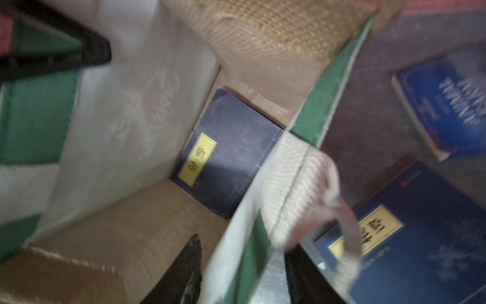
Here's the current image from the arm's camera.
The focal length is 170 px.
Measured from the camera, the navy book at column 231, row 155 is 27.7 cm away.
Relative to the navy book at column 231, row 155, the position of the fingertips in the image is lower.
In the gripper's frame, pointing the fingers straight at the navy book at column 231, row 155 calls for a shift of 1.6 cm to the left and 4.4 cm down.
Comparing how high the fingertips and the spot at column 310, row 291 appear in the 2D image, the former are higher.
